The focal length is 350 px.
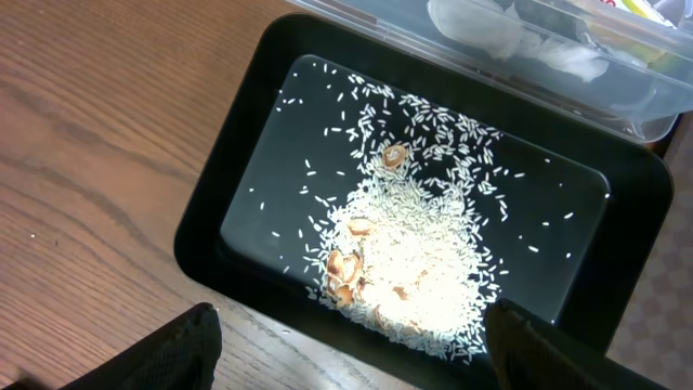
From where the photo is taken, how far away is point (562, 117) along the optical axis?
222 mm

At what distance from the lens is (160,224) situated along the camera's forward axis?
271 millimetres

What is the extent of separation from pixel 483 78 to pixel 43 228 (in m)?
0.36

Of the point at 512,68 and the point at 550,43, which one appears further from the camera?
the point at 512,68

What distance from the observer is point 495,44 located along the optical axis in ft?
0.78

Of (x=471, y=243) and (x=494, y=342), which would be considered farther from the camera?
(x=471, y=243)

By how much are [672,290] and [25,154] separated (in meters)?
0.50

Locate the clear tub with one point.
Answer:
[520, 44]

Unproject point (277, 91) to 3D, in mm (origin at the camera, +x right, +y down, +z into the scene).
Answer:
(-54, -78, 264)

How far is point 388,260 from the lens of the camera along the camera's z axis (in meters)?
0.25

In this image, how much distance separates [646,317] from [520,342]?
246 mm

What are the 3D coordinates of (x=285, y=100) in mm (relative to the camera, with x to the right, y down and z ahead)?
(-48, -72, 264)

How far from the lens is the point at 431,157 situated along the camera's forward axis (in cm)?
25.5

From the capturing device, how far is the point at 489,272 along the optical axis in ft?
0.82

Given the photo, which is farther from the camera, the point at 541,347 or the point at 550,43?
the point at 550,43

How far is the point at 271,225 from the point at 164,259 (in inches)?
3.53

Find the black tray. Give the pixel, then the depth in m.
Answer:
[218,184], 0.243 m

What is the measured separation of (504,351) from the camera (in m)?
0.08

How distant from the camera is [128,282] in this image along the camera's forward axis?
272 millimetres
